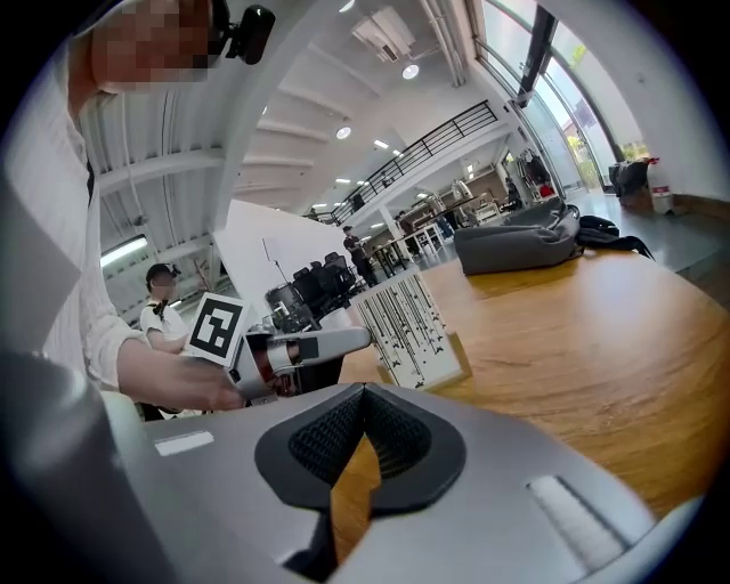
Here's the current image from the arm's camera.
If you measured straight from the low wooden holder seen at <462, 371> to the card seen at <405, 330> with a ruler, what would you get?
approx. 3.4 inches
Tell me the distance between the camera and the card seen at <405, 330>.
approx. 7.6 inches
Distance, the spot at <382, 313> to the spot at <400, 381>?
approx. 3.3 inches
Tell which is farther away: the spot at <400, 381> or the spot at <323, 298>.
the spot at <323, 298>
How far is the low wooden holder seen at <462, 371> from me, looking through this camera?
approx. 7.1 inches
